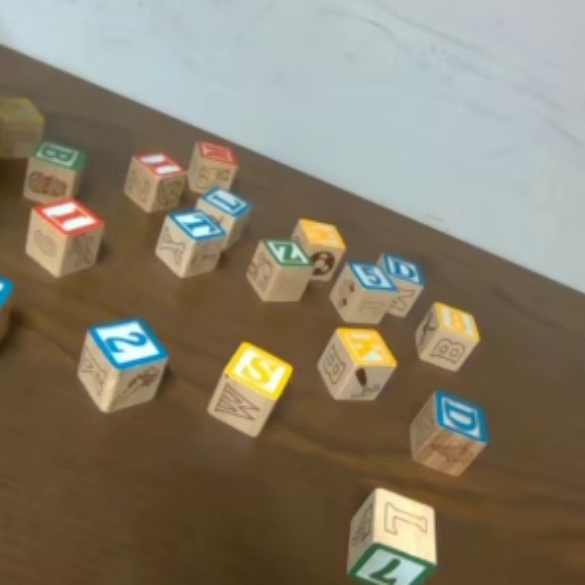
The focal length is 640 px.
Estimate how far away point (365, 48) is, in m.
0.54
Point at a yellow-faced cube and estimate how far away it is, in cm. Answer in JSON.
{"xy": [257, 375], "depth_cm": 31.9}
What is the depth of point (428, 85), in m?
0.55
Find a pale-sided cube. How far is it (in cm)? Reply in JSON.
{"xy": [392, 548], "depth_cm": 26.9}
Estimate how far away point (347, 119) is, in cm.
57.3
